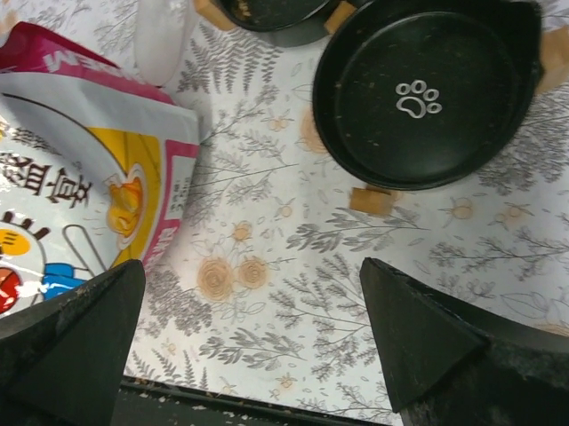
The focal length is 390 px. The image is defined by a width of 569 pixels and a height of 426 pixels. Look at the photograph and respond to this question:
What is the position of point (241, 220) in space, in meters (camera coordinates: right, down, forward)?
(-0.040, 0.007, 0.351)

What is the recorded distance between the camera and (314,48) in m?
0.323

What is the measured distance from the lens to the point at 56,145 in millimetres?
227

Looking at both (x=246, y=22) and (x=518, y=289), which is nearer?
(x=518, y=289)

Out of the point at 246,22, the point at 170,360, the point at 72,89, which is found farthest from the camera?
the point at 170,360

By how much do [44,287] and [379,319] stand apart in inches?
9.17

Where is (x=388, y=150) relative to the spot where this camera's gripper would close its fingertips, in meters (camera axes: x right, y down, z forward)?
(0.084, -0.063, 0.124)

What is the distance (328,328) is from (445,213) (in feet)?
0.417

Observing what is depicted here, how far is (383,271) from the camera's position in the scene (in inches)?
5.03

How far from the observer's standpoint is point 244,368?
34.7 cm

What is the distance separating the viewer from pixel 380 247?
300 millimetres

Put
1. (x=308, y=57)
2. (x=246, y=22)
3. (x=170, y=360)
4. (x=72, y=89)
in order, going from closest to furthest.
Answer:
(x=72, y=89), (x=246, y=22), (x=308, y=57), (x=170, y=360)

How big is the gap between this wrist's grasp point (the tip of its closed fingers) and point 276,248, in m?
0.187

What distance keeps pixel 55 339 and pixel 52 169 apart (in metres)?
0.180

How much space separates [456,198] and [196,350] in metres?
0.270

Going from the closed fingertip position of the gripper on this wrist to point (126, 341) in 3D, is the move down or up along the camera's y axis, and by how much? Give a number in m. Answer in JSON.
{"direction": "down", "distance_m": 0.023}

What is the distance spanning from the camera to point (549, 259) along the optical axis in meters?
0.256

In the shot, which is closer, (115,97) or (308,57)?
(115,97)

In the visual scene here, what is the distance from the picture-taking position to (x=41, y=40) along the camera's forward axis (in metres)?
0.223

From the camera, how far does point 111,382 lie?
11.2 cm

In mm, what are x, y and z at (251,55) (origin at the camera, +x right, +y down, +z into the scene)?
(-31, -143, 348)

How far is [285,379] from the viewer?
1.087 feet

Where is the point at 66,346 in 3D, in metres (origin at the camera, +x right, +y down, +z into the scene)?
(-0.051, 0.031, 0.084)

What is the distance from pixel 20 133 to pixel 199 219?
0.183 m

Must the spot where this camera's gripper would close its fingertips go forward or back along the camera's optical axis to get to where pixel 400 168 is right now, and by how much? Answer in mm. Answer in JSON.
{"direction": "forward", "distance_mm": 121}

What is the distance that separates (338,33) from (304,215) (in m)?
0.140
